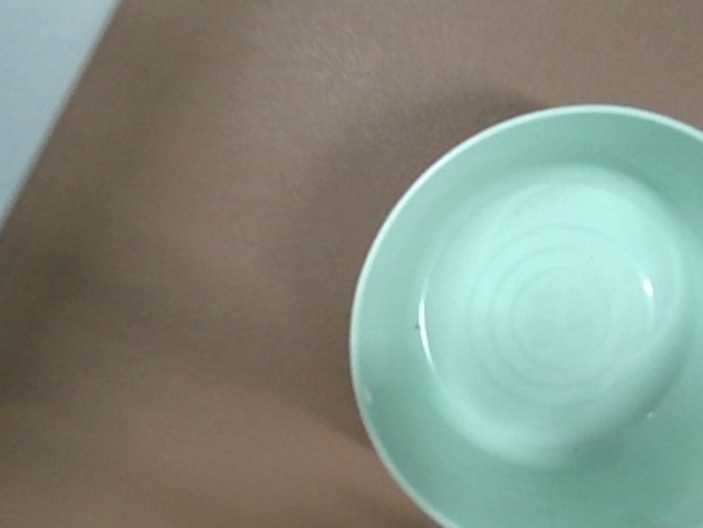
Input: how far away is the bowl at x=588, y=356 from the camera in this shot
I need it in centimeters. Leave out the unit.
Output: 22.4
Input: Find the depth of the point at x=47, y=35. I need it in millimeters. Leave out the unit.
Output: 208
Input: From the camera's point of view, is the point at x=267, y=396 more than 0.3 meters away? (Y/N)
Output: N.
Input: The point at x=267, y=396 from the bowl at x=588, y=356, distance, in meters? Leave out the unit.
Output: 0.102
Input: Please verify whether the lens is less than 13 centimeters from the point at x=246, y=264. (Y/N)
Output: N.
